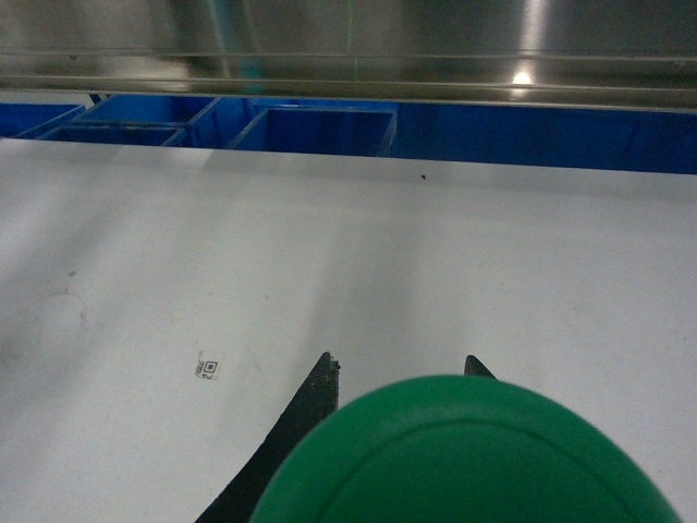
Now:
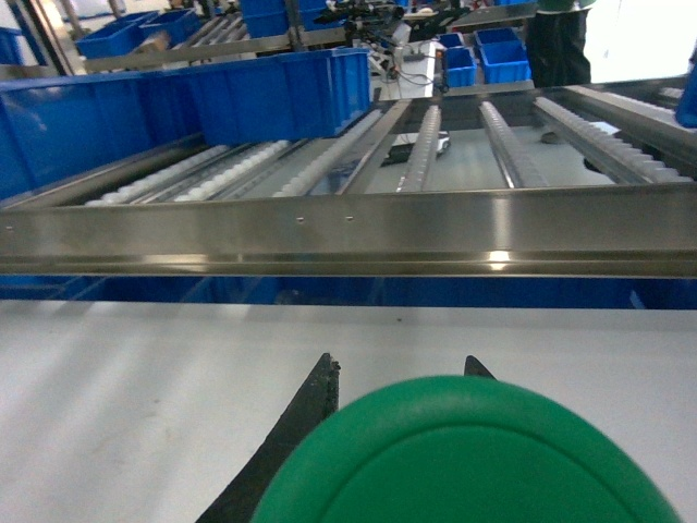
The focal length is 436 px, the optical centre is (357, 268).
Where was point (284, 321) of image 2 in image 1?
[259, 173]
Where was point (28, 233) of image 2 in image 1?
out of view
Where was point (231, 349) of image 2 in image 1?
[182, 206]
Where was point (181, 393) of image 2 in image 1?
[108, 264]
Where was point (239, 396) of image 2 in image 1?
[189, 270]
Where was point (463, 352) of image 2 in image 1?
[515, 224]
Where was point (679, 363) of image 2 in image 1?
out of view
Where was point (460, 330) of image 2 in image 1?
[510, 194]
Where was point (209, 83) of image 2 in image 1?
out of view
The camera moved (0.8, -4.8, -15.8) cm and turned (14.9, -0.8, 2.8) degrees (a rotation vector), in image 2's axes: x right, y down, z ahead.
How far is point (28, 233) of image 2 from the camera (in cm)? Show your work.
Same point in image 1: out of view, so can't triangulate
Depth by eye: about 56.2 cm
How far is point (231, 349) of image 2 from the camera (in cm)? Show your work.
Same point in image 1: (182, 206)
Lens distortion: small
Corrected for the turn = (182, 206) rotated by (-14.9, 0.8, -2.8) degrees = (189, 328)
Parallax in x = 189 - 231 = -42 px
Pixels from centre = 189 - 357 = -168 px
Depth = (focal length * move right - pixels from centre * move ahead) / parallax = (436 * 0.8 - (-168) * (-15.8)) / (-42) = (348.8 - 2654.4) / (-42) = -2305.6 / (-42) = 54.9 cm
